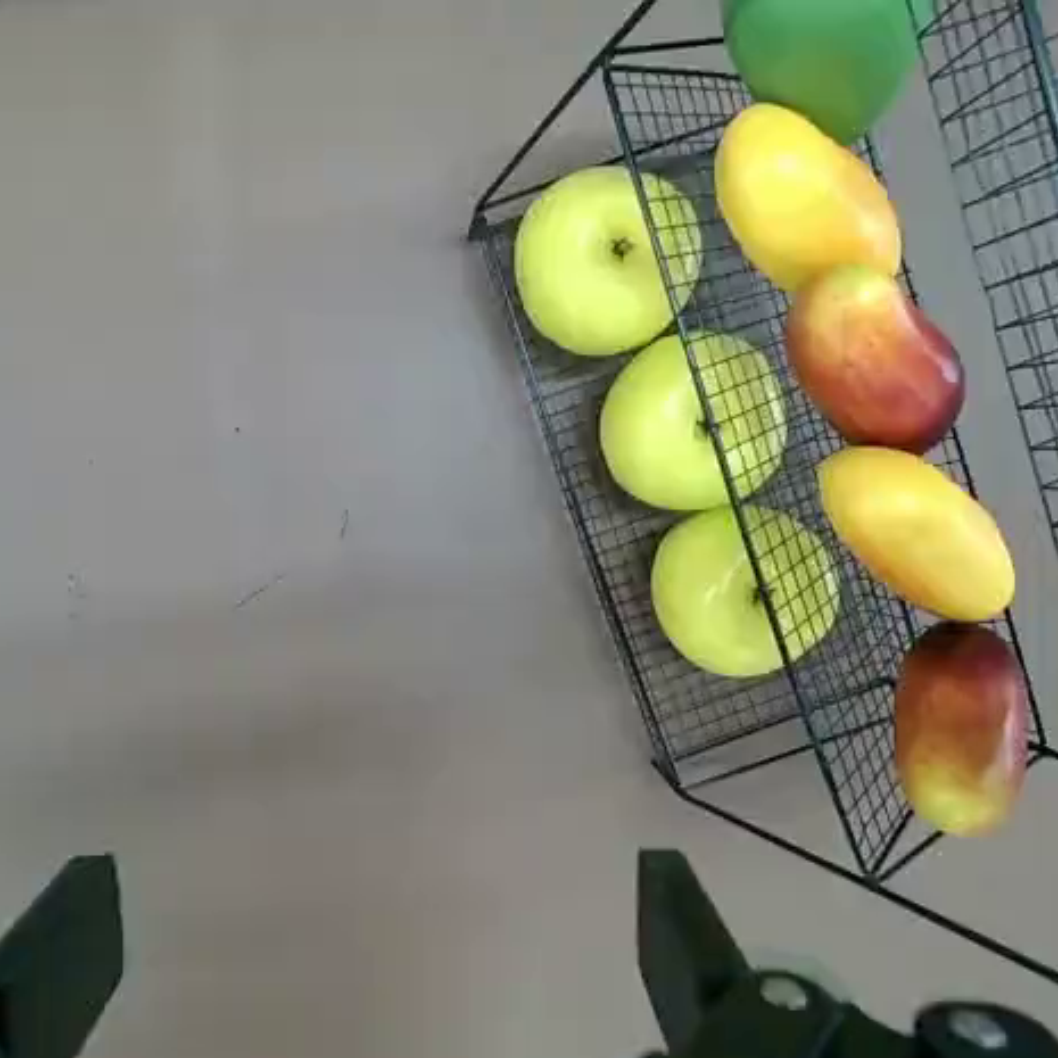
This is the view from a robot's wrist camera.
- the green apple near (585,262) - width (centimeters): 10.6
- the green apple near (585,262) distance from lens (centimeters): 50.1
